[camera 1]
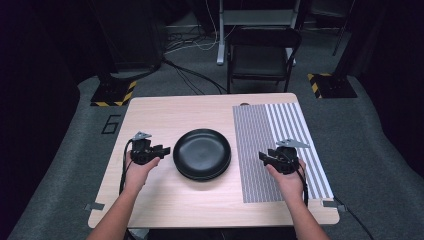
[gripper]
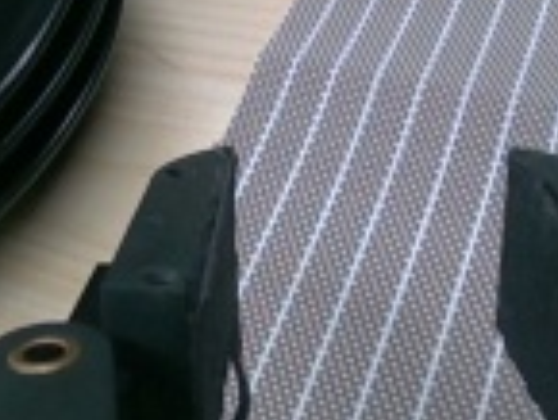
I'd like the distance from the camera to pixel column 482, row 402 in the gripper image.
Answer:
0.182 m
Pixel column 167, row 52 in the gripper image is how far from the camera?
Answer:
0.262 m
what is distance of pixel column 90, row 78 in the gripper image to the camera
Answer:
0.223 m
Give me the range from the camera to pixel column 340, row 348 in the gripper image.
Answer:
0.196 m
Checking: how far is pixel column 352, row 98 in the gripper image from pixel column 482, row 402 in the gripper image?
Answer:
0.093 m
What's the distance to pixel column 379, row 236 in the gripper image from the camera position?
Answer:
0.210 m
